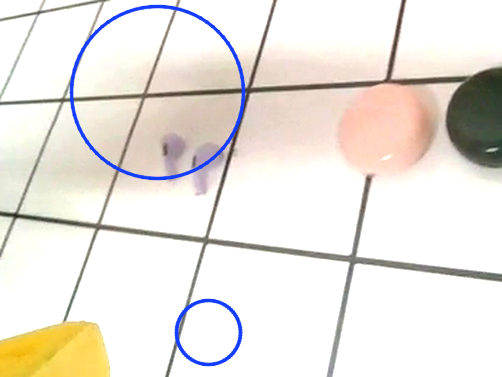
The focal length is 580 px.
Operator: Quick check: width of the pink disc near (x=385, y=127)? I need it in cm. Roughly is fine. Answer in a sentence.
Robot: The breadth of the pink disc near (x=385, y=127) is about 5 cm.
